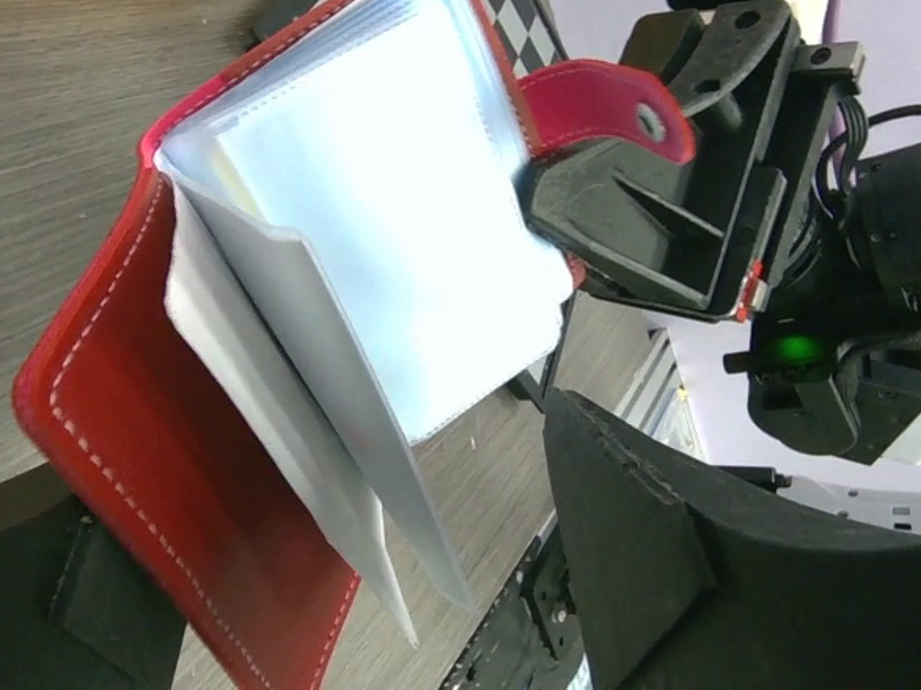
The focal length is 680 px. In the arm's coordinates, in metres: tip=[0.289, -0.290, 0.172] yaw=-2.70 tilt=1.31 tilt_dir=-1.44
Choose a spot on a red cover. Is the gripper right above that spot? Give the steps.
Red cover: at (137, 429)
Spot straight below the gripper: (64, 445)
Error right in the image ≈ -0.065 m (measured parallel to the ground, though from here the point appears right of the landing spot)
Error up in the image ≈ -0.015 m (measured parallel to the ground, though from here the point appears above the landing spot)
Image right, in the arm's axes = (cos(yaw), sin(yaw)) = (cos(-2.70), sin(-2.70)) = (-0.904, -0.427)
Image up, in the arm's axes = (-sin(yaw), cos(yaw)) = (0.427, -0.904)
Move = error right * image right + error up * image up = -0.065 * (-0.904, -0.427) + (-0.015) * (0.427, -0.904) = (0.052, 0.041) m
Goal = tip + move = (0.289, -0.290) + (0.052, 0.041) = (0.341, -0.249) m
Distance to move = sqrt(0.052^2 + 0.041^2) = 0.066 m
Lined up (within 0.02 m)? 0.066 >= 0.02, so no
